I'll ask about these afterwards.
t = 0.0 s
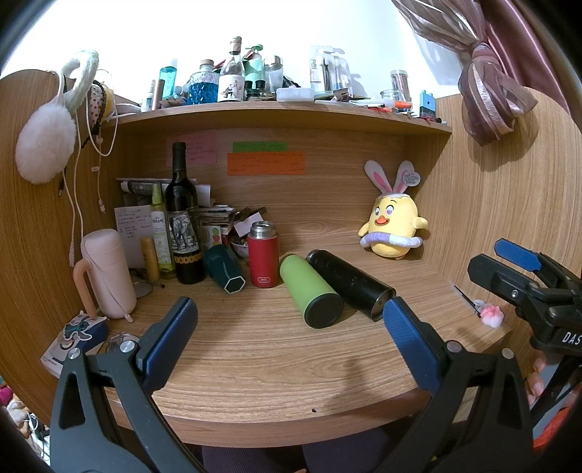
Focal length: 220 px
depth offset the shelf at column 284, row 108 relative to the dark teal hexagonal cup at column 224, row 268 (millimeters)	-71
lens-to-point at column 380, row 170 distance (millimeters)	597
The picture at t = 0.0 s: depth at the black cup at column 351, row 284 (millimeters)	371
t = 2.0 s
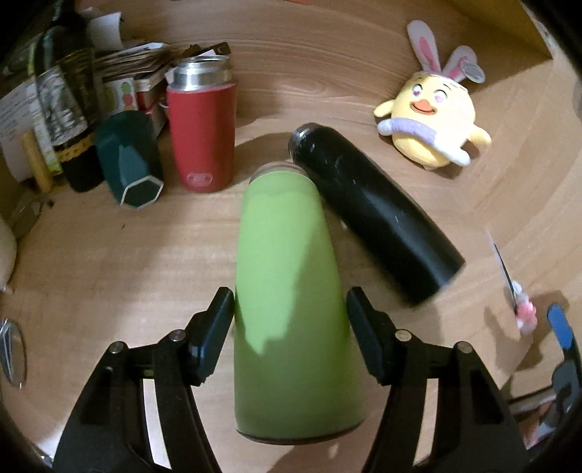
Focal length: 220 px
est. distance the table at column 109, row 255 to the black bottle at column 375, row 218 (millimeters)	233
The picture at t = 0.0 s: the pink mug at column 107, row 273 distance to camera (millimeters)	270
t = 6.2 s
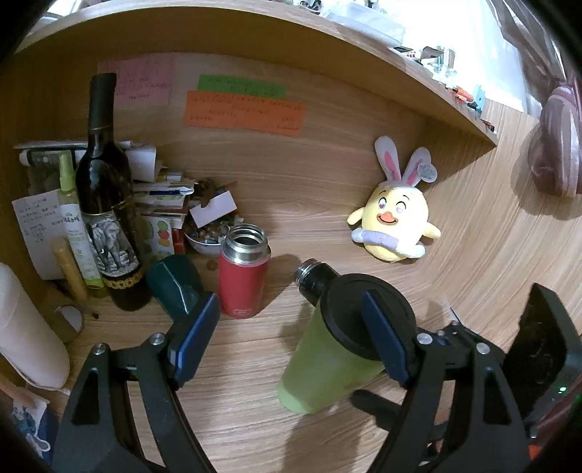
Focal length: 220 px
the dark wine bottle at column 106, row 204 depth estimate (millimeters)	165
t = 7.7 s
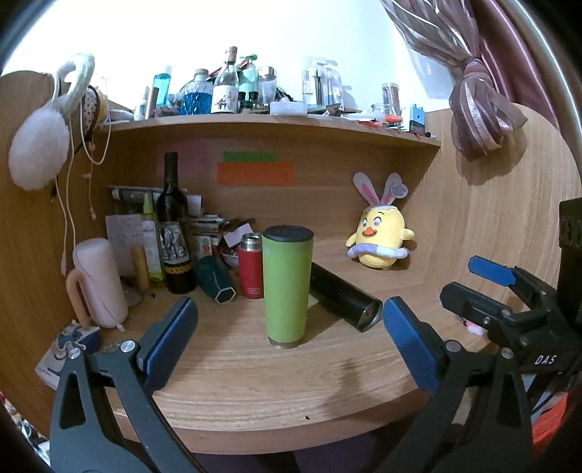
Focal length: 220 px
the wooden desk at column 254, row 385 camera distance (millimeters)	243
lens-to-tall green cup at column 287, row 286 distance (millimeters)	282
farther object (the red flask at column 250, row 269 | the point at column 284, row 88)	point at column 284, row 88
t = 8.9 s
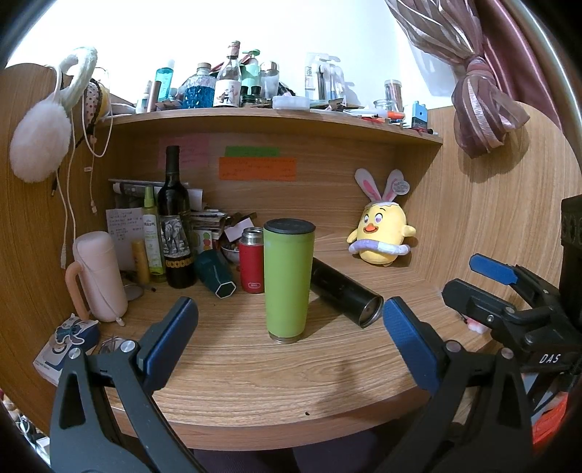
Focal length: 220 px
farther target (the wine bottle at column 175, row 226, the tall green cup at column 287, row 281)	wine bottle
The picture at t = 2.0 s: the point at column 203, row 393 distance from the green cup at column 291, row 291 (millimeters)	96
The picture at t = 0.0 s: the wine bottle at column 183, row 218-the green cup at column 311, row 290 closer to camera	green cup
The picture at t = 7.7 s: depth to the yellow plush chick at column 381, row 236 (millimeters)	556
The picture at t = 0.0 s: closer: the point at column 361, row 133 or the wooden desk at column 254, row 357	wooden desk at column 254, row 357
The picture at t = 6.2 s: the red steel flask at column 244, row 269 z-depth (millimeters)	241
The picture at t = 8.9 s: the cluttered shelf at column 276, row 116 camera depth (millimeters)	351
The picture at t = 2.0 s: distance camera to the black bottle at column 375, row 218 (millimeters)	170
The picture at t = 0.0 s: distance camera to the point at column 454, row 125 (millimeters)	380
